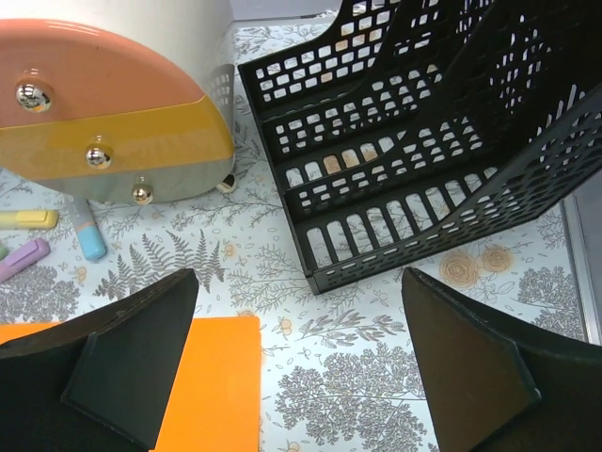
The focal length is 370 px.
Pulling the metal knob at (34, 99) to centre it in the picture: is the trailing edge its left or right side?

left

Seen from the wrist camera, if the arm fetches the metal knob and brings it back to the gripper's starting point, is the trip back a move to the left?

no

